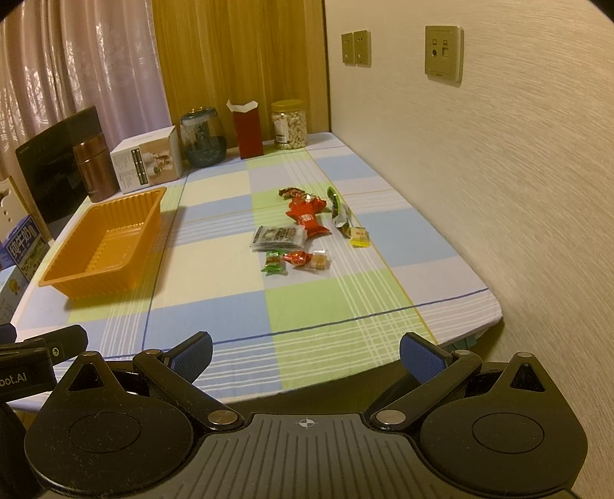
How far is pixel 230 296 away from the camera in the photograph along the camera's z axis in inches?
14.81

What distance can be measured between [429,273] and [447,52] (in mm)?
323

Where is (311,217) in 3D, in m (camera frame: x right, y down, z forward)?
(0.008, -0.079, 0.459)

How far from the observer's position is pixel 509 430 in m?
0.04

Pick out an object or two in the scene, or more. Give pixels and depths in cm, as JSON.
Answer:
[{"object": "green candy", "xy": [274, 264], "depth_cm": 39.8}, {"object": "yellow candy", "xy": [360, 236], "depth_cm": 43.1}, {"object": "small red candy", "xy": [297, 258], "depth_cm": 39.8}, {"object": "empty orange plastic tray", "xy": [103, 241], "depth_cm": 51.7}, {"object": "grey flat packet", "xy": [278, 238], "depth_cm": 42.7}, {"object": "red packet", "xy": [307, 214], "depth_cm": 46.5}]

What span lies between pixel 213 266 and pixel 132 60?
159.6 centimetres

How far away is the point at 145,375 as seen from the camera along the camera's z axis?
7.1 cm

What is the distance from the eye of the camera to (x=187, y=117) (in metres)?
0.66

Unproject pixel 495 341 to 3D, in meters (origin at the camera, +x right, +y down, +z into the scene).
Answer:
(0.272, 0.109, 0.337)

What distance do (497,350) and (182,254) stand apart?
52.0 centimetres

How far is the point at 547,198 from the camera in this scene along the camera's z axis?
0.702 feet

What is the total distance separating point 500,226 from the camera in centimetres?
30.2

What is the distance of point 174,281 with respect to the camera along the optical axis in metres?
0.41

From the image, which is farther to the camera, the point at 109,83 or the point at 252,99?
the point at 109,83

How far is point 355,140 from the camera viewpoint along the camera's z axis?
711mm

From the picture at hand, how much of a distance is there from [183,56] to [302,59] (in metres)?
0.36

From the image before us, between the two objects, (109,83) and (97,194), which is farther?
(109,83)

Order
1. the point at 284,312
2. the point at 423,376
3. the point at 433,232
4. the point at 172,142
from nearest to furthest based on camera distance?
the point at 423,376 → the point at 284,312 → the point at 433,232 → the point at 172,142
